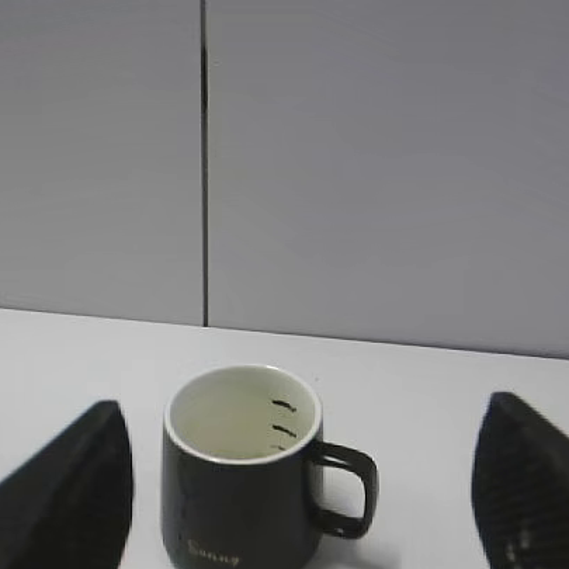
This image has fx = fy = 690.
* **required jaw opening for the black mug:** 97 mm
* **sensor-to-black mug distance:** 318 mm
